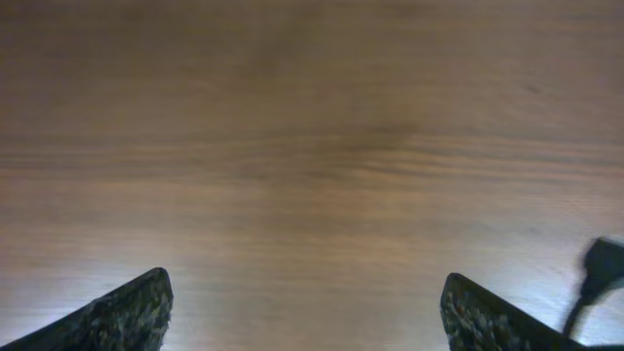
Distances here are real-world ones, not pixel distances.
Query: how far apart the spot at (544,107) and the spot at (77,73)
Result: 45.3 cm
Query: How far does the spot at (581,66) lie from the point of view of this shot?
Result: 28.5 cm
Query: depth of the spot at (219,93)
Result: 30.7 cm
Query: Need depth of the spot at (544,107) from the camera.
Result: 28.7 cm
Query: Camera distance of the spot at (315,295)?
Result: 29.9 cm
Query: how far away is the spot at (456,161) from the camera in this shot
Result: 29.2 cm
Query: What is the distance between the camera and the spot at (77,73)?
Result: 31.7 cm
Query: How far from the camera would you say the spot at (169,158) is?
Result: 31.0 cm
